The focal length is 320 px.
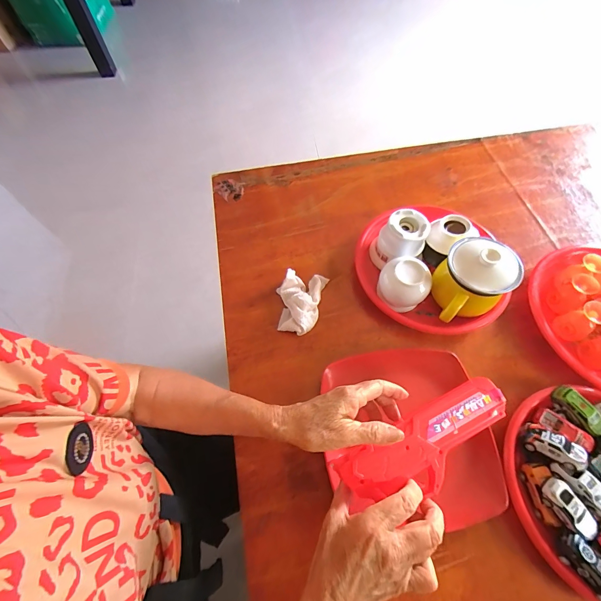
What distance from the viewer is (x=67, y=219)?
163.2cm

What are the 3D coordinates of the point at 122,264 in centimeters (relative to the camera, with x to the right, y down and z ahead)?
(-81.2, -16.4, 144.1)

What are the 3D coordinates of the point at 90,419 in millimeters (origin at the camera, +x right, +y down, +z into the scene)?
(-179, 101, 269)

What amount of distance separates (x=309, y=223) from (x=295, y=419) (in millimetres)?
373

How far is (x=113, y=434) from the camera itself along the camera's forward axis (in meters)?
0.298

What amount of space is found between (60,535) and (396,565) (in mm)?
257

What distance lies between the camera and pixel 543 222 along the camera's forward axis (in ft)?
1.904

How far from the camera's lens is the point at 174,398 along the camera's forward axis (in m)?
0.337

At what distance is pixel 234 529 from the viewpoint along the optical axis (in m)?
0.750

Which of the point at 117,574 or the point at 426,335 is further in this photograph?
the point at 426,335

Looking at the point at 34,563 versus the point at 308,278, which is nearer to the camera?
the point at 34,563

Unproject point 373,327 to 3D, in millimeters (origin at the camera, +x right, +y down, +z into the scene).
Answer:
(112, 41, 483)

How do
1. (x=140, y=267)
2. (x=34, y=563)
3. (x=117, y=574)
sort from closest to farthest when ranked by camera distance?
(x=34, y=563), (x=117, y=574), (x=140, y=267)

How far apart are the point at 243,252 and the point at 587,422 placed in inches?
20.94

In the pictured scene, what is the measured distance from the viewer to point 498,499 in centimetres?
36.0

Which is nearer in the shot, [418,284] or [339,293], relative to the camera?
[418,284]

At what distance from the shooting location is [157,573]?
1.119 ft

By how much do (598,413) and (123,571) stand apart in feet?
1.753

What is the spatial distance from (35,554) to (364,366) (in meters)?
0.362

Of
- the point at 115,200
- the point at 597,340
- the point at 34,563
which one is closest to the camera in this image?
the point at 34,563

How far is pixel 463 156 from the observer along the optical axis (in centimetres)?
66.6

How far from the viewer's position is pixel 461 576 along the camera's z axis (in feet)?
1.127

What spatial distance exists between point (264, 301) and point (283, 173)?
29.6 centimetres
